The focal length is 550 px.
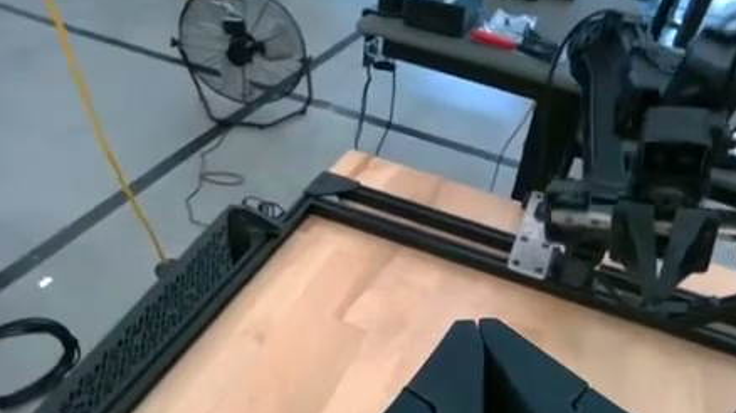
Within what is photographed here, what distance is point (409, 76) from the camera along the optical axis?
322.5 centimetres

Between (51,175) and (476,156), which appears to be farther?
(476,156)

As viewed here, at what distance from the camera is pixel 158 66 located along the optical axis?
3082 millimetres

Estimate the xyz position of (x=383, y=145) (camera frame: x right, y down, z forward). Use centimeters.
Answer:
(8.4, -28.9, 262.7)

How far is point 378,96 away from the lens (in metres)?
3.015

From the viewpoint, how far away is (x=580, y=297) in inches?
26.35

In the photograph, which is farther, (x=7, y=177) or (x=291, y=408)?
(x=7, y=177)

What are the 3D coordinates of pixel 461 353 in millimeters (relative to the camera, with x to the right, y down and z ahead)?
(15, 24, 85)

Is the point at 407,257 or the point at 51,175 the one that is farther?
the point at 51,175

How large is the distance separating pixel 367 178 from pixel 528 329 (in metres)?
0.347

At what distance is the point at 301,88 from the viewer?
3.013 metres

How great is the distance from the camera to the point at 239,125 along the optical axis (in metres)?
2.684

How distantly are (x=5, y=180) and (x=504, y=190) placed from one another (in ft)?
6.502

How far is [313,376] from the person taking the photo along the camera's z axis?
1.844 feet

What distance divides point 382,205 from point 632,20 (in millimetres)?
396

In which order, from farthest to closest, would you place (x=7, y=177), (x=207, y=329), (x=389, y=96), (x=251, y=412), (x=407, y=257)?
(x=389, y=96) → (x=7, y=177) → (x=407, y=257) → (x=207, y=329) → (x=251, y=412)

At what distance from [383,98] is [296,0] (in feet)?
4.898

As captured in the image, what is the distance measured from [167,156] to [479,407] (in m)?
2.518

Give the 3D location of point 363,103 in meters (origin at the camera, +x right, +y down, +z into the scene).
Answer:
(-0.012, -0.518, 2.805)

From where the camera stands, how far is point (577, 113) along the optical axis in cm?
89.5

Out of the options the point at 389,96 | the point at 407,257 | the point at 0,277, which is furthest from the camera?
the point at 389,96

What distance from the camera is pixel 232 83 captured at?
8.760ft

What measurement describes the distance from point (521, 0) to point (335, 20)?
277.4 centimetres
